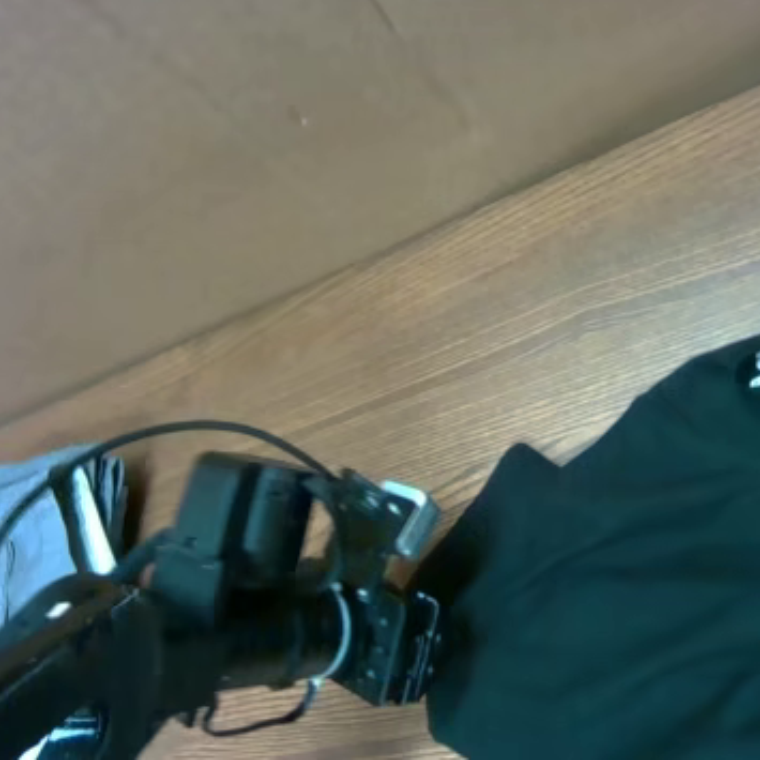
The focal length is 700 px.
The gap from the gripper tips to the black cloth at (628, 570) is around 42.6 cm.
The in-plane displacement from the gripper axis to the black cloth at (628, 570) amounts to 10.2 cm right and 26.2 cm down.
